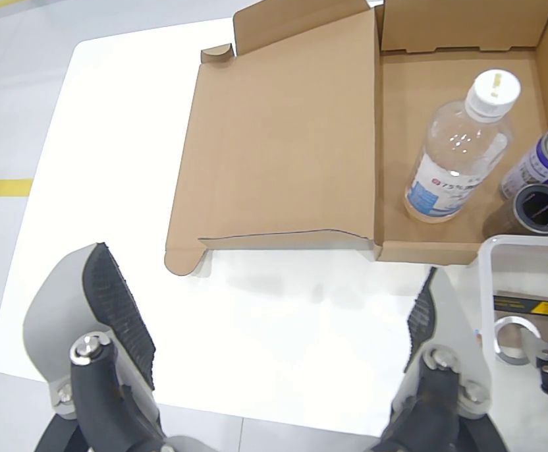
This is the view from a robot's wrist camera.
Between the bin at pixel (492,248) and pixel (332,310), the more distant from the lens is pixel (332,310).
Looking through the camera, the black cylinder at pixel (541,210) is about eleven inches away.
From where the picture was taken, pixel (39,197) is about twenty inches away.
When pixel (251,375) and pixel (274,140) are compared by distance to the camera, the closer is pixel (251,375).
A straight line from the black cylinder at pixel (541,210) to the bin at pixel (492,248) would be three inches long.
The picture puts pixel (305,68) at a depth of seventeen inches.
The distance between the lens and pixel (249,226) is fifteen inches.
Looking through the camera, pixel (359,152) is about fourteen inches away.
